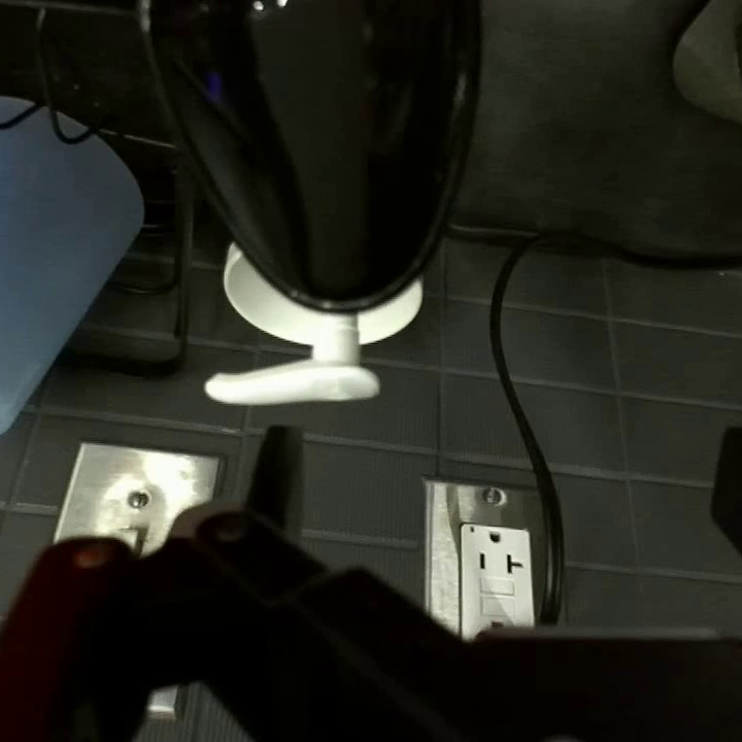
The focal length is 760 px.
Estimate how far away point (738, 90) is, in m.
0.333
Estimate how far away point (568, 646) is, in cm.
9.3
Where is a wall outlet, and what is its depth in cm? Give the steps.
Pixel: (497, 547)
Opposite edges: (460, 581), (532, 581)
Size in the image = 532 - 460 = 72 px
True size ≈ 3.4 cm
Depth = focal length · true size / size in the image = 760 · 3.4 / 72 = 35.9 cm
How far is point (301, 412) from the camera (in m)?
0.375
